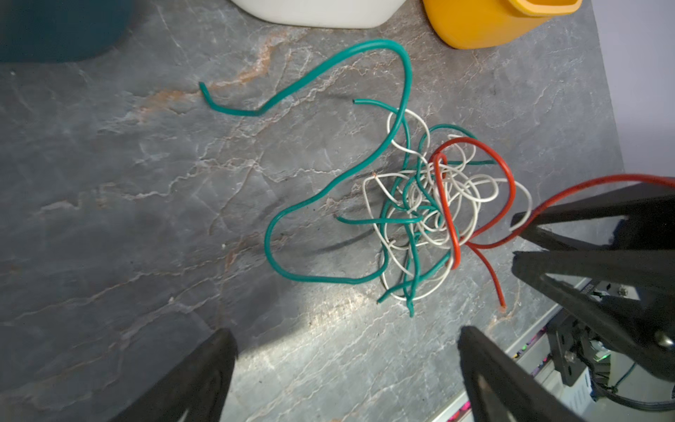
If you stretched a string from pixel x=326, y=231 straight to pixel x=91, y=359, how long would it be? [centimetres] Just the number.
12.6

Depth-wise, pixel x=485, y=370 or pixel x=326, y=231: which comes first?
pixel x=485, y=370

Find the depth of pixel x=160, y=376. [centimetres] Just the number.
11.7

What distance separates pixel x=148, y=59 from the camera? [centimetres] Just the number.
12.5

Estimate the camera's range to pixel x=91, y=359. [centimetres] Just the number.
10.7

